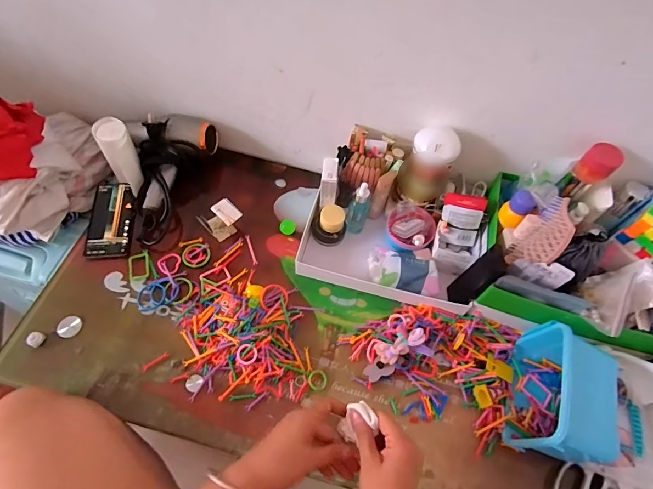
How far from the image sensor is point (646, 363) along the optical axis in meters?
0.57

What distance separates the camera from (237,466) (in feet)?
1.27

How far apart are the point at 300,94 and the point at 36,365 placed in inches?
23.08

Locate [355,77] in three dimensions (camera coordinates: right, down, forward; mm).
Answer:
(45, -260, 610)

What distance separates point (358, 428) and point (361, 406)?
2.4cm

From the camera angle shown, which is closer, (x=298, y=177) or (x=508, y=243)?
(x=508, y=243)

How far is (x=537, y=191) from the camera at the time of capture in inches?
23.33

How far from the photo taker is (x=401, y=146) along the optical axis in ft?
2.21

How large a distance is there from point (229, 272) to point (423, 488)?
43.8cm

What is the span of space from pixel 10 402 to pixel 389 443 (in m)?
0.46

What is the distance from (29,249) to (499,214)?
83.2 cm

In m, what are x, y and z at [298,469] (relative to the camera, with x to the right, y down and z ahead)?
(-0.030, 0.235, 0.409)

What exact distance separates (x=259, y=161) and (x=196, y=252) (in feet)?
0.80

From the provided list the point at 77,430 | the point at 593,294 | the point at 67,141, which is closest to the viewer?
the point at 77,430

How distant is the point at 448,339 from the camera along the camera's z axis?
640 mm

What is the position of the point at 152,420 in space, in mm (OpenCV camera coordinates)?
(-248, 252, 558)

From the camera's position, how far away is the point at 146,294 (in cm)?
64.5

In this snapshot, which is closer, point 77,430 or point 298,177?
point 77,430

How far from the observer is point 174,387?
57.9cm

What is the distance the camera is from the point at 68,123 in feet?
2.60

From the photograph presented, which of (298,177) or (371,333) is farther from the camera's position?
(298,177)

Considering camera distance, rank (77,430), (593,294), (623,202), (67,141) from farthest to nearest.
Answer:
(67,141) → (623,202) → (593,294) → (77,430)

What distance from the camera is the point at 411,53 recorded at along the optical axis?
0.60 m
